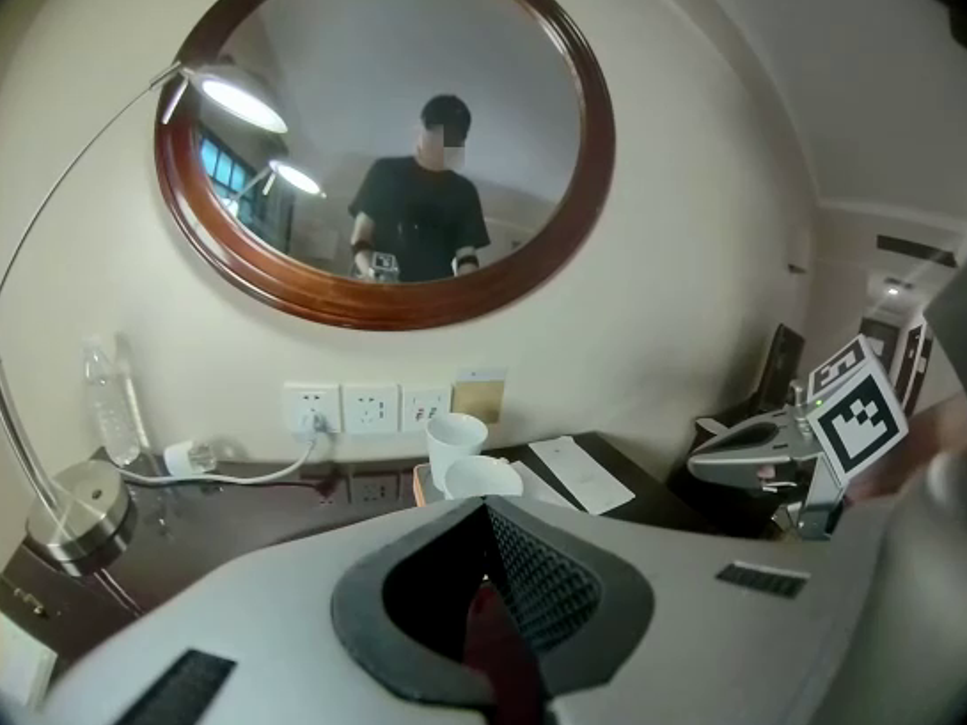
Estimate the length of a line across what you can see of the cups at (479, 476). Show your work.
True size ~ 8.2 cm
Edge pixels: (445, 478), (518, 474)
Size in the image = sqrt((518 - 445)**2 + (478 - 474)**2) = 73 px
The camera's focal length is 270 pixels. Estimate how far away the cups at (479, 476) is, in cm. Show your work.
Depth = focal length * true size / size in the image = 270 * 8.2 / 73 = 30.3 cm
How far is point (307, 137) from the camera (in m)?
0.268
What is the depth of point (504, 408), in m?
0.536
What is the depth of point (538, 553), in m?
0.071
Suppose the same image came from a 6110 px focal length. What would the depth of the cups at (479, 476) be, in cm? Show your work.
Depth = focal length * true size / size in the image = 6110 * 8.2 / 73 = 686.3 cm
